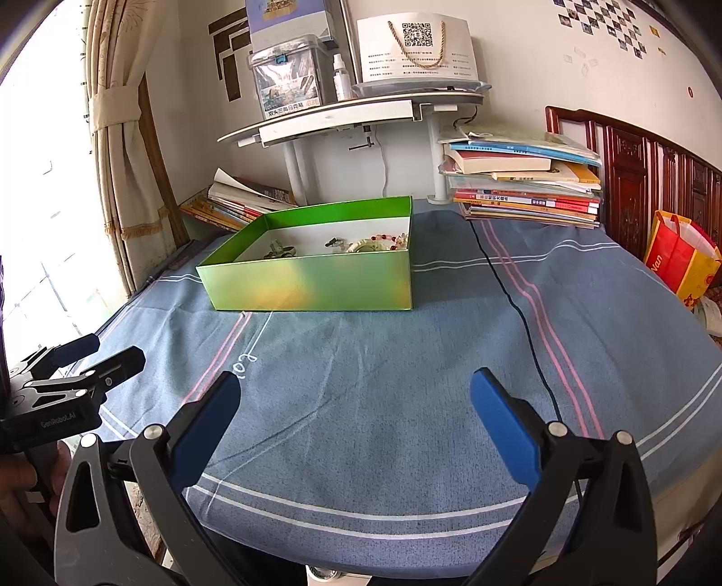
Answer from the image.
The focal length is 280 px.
Q1. Range to the spot at pixel <397, 266>?
a. 271 mm b. 141 mm
A1. a

Q2. What is the direct line distance between the spot at pixel <346, 459> and the spot at pixel <238, 123>?
a. 809 mm b. 1526 mm
A2. a

Q3. Give me the depth of the spot at pixel <383, 475>.
a. 111 mm b. 159 mm
A3. b

